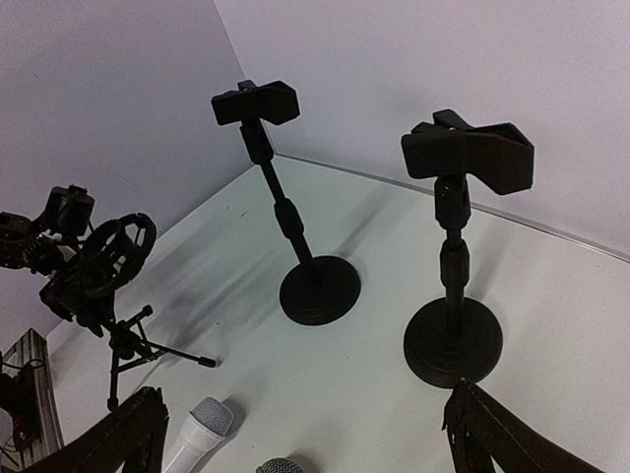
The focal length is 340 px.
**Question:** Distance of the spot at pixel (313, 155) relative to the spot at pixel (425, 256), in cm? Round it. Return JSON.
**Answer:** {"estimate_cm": 41}

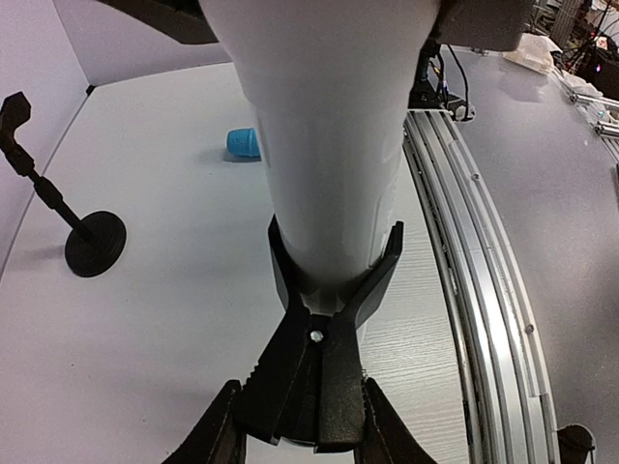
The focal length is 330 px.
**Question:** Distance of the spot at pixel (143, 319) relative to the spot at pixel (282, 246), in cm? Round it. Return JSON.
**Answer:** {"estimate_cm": 35}

